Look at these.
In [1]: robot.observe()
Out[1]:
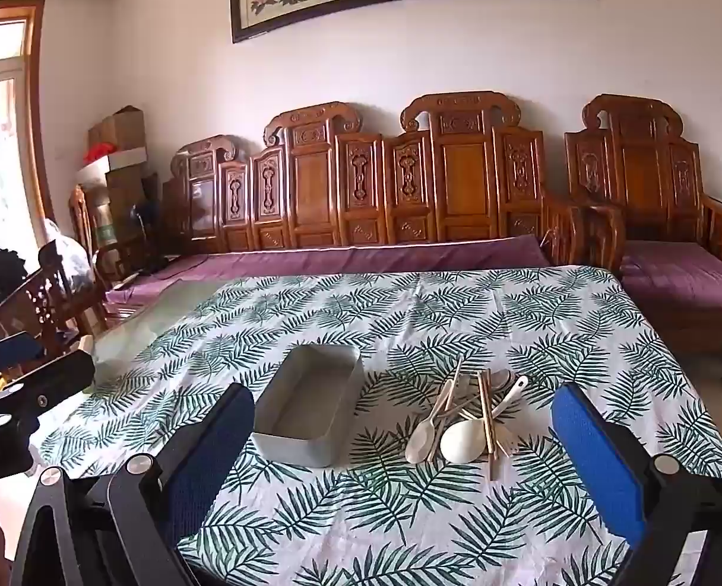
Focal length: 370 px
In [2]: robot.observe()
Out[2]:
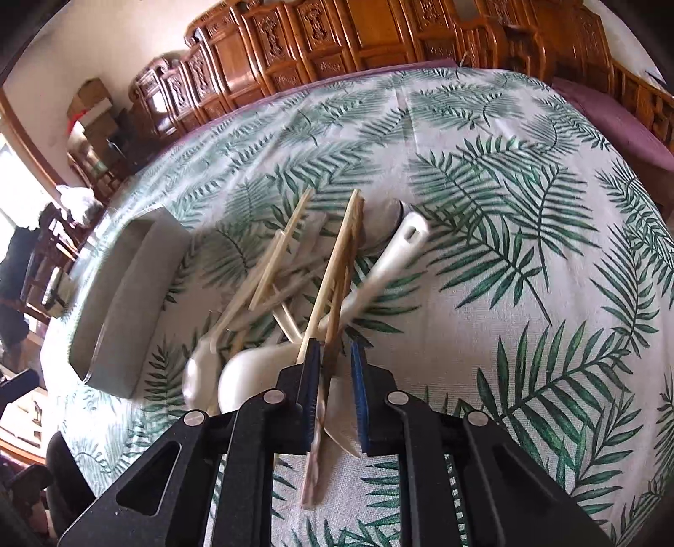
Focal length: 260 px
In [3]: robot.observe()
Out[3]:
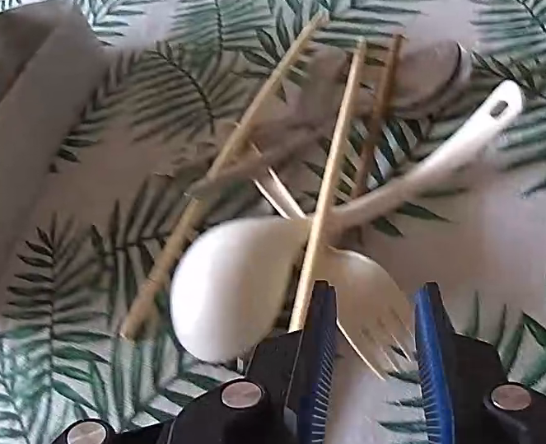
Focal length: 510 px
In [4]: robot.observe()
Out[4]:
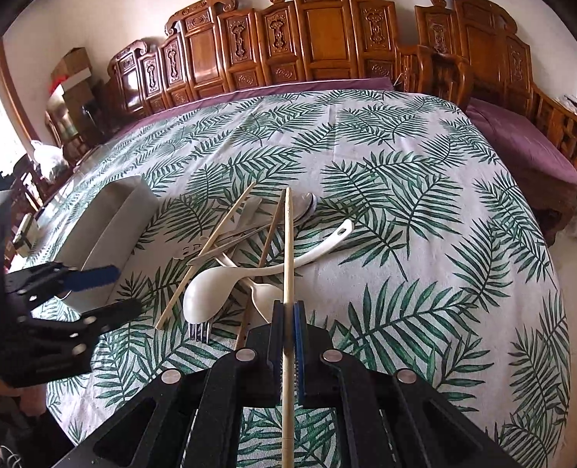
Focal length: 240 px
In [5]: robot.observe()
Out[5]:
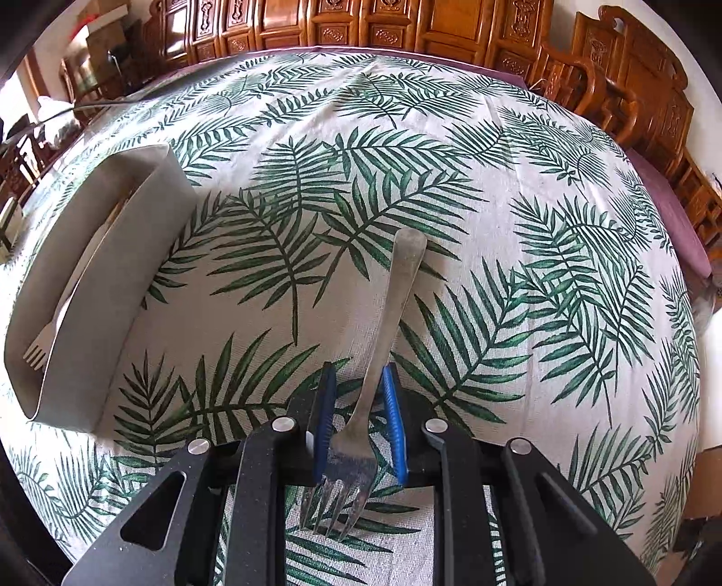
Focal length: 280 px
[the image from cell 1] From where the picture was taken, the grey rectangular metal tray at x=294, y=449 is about 418 mm away.
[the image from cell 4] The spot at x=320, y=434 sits 118 mm from the camera.
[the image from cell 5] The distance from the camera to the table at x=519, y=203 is 183 mm.
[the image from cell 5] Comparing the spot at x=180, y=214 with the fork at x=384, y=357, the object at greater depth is the spot at x=180, y=214.
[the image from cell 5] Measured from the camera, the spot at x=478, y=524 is 42 mm away.
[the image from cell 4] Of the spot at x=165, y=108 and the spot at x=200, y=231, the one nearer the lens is the spot at x=200, y=231.
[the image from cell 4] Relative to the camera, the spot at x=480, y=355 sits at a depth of 124 mm.
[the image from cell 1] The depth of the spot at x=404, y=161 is 1525 mm.
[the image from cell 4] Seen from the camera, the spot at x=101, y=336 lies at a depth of 191 mm.
